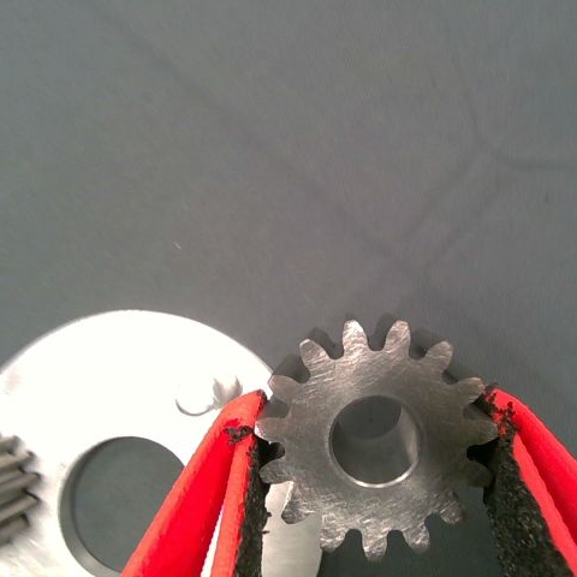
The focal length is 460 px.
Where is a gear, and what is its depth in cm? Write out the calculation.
Position in the image: (385, 459)
Edge pixels: (281, 366), (459, 503)
Size in pixels = √((459 − 281)² + (503 − 366)²) = 225 px
Physical size ≈ 3.8 cm
Depth = focal length × physical size / size in pixels = 460 × 3.8 / 225 = 7.8 cm
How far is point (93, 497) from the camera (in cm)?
17.3
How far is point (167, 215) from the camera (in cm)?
18.4
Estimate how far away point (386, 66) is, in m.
0.185
